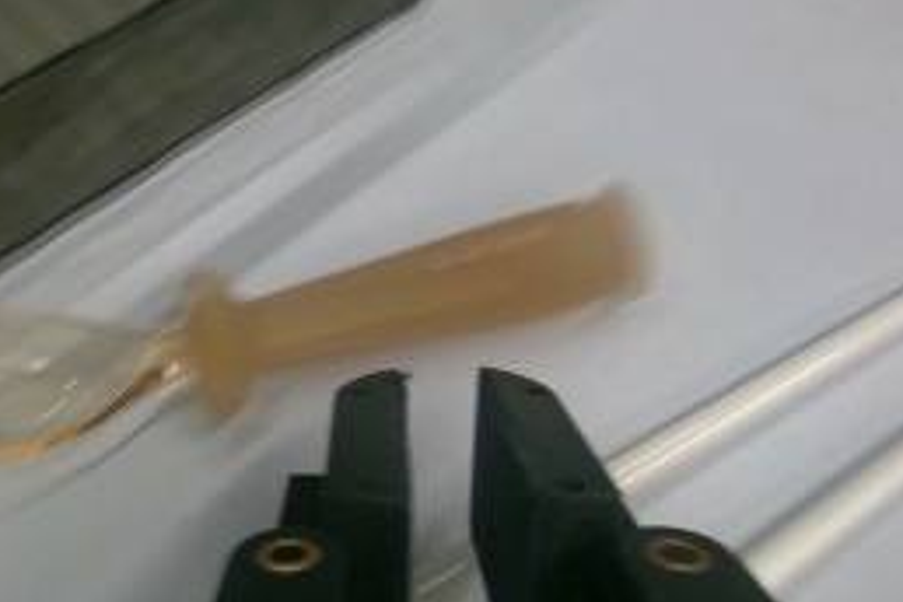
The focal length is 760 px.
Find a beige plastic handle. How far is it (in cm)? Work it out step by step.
Position in the image: (547, 260)
Opposite edges: (190, 354), (632, 220)
Apparent size = √((632 - 190)² + (354 - 220)²) = 462 px
True size ≈ 7.9 cm
Distance from the camera = focal length × true size / apparent size = 760 × 7.9 / 462 = 13.0 cm
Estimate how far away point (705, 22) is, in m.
0.17
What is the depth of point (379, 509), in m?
0.07
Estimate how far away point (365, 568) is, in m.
0.07
